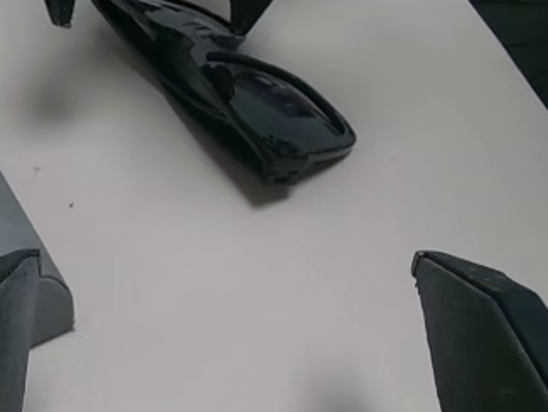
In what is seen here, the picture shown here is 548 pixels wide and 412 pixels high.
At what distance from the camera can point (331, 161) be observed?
228 millimetres

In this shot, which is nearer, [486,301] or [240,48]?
[486,301]

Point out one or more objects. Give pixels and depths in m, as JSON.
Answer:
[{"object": "sunglasses", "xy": [223, 86], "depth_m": 0.224}]

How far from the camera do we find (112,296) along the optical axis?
0.18m

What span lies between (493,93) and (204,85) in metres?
0.11

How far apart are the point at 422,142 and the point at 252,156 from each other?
2.42 inches

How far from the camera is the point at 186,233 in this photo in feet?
0.65

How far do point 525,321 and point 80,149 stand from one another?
0.17m

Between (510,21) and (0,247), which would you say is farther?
(510,21)

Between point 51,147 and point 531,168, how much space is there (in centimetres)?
16.2

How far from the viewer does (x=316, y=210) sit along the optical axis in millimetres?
209

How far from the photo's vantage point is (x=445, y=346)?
4.39 inches

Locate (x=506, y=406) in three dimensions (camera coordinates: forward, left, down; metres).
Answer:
(0.093, -0.031, 0.027)

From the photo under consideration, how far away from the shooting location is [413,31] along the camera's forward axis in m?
0.30

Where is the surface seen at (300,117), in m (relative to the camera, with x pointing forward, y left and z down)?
(0.230, -0.008, -0.030)

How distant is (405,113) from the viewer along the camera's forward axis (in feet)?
0.82

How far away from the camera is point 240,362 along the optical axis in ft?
0.54

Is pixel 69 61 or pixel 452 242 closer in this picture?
pixel 452 242
